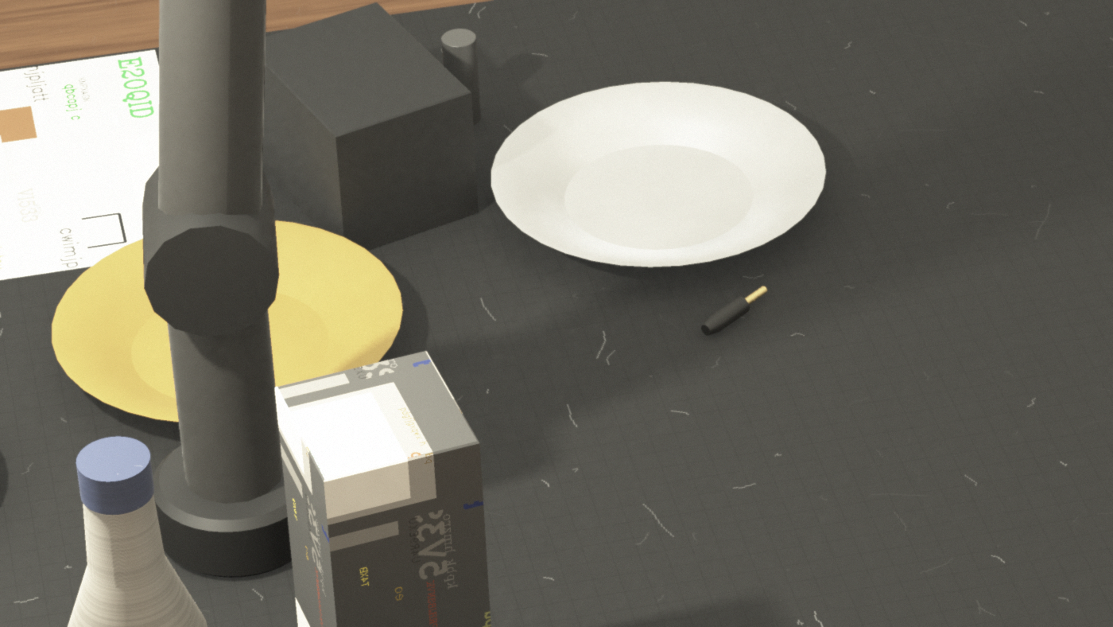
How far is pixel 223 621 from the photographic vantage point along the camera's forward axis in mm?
1907

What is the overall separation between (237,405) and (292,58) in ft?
1.09

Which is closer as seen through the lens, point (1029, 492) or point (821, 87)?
point (1029, 492)

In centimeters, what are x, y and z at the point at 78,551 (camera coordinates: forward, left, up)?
(195.5, 23.2, -11.5)

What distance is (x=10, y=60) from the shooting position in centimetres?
352.1

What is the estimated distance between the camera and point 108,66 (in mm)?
2318

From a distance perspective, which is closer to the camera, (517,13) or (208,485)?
(208,485)

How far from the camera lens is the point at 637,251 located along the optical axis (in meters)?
2.13

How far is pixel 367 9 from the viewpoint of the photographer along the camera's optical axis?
2208 mm

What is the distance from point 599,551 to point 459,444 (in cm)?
23.7

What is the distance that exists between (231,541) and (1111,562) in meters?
0.42

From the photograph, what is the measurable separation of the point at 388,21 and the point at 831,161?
0.833ft

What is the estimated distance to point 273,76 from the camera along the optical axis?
216.1cm

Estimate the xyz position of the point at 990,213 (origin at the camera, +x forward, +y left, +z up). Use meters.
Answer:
(2.162, -0.233, 0.053)

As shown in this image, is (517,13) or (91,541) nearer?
(91,541)

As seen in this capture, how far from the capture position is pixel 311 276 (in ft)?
6.96

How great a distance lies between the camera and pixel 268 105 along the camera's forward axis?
218.2 centimetres
